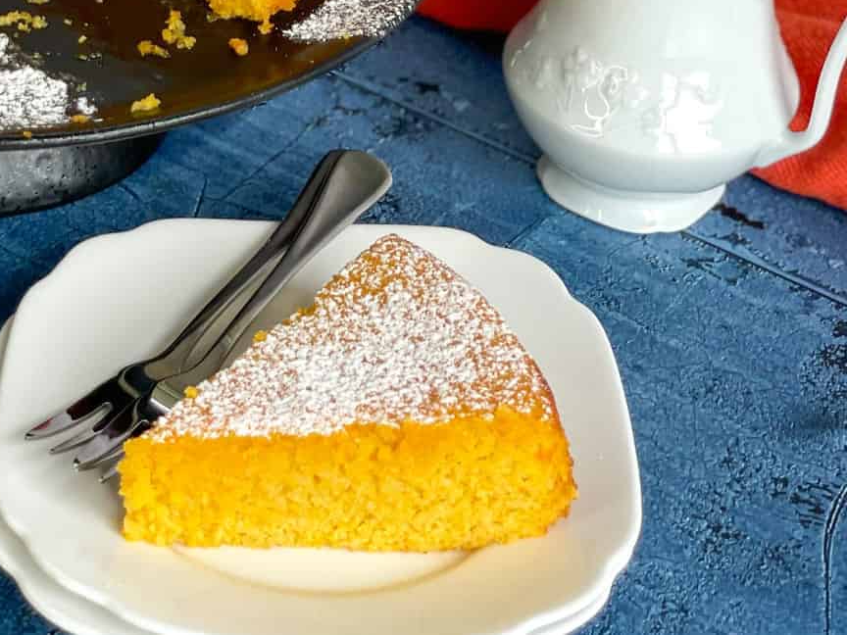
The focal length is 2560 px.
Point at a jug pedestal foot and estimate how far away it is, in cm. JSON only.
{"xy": [625, 203], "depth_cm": 75.2}
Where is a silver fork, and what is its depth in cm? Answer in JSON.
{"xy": [194, 342], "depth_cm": 65.4}
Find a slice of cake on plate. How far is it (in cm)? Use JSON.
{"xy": [364, 426], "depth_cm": 61.4}
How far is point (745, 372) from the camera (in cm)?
70.7
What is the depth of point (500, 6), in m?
0.825
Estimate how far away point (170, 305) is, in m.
0.675
